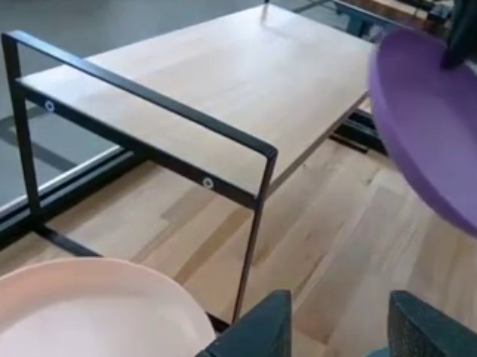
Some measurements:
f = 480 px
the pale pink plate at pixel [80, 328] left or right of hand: Left
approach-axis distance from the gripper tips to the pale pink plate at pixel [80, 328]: 8.6 inches
